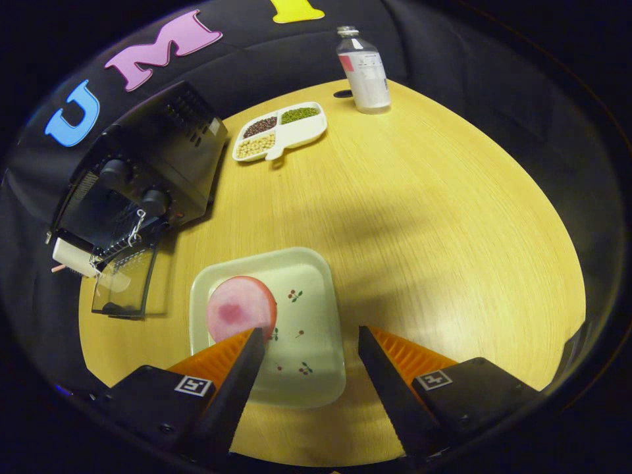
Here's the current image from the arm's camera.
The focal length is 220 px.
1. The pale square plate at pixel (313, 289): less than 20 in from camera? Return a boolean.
true
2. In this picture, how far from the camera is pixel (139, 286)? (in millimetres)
255 mm
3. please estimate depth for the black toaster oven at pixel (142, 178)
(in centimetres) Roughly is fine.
17 cm
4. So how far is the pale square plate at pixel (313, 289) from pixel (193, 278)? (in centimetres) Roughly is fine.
16 cm
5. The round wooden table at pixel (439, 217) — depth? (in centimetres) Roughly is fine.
18 cm
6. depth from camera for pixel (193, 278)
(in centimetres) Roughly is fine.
23 cm
